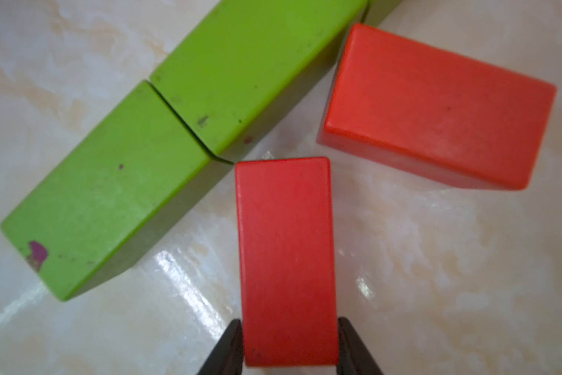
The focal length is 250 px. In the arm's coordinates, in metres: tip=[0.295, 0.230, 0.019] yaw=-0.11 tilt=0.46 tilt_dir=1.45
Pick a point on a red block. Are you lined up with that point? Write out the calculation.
Red block: at (288, 289)
Spot straight below the gripper: (286, 335)
Gap right in the picture ≈ 0.000 m
Gap up in the picture ≈ 0.023 m
Picture right, in the arm's axes = (cos(yaw), sin(yaw)) = (cos(-0.11), sin(-0.11)) = (0.994, -0.110)
Picture up, in the arm's axes = (-sin(yaw), cos(yaw)) = (0.110, 0.994)
Move = gap right * picture right + gap up * picture up = 0.000 * (0.994, -0.110) + 0.023 * (0.110, 0.994) = (0.003, 0.023) m
Goal = tip + move = (0.295, 0.230) + (0.003, 0.023) = (0.298, 0.253) m
Length of the move = sqrt(0.003^2 + 0.023^2) = 0.023 m
Lined up (within 0.02 m)? 0.023 >= 0.02, so no
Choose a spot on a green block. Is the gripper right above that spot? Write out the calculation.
Green block: at (140, 170)
Spot straight below the gripper: (286, 335)
Gap right in the picture ≈ -0.043 m
Gap up in the picture ≈ 0.057 m
Picture right, in the arm's axes = (cos(yaw), sin(yaw)) = (cos(-0.11), sin(-0.11)) = (0.994, -0.110)
Picture up, in the arm's axes = (-sin(yaw), cos(yaw)) = (0.110, 0.994)
Move = gap right * picture right + gap up * picture up = -0.043 * (0.994, -0.110) + 0.057 * (0.110, 0.994) = (-0.036, 0.061) m
Goal = tip + move = (0.295, 0.230) + (-0.036, 0.061) = (0.259, 0.291) m
Length of the move = sqrt((-0.036)^2 + 0.061^2) = 0.071 m
Lined up (within 0.02 m)? 0.071 >= 0.02, so no
